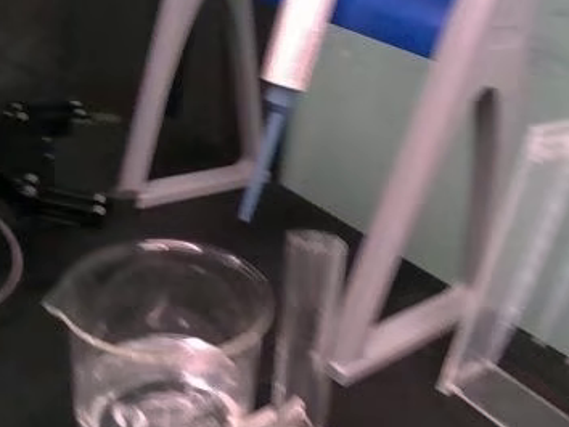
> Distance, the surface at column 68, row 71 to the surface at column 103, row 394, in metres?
0.676 metres
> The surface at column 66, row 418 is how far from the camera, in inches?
14.2 inches
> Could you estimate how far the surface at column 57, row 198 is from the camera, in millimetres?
400 millimetres
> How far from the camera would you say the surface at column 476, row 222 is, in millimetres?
464 millimetres
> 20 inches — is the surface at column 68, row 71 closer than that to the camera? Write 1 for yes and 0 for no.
0
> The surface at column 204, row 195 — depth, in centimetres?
64.8 centimetres
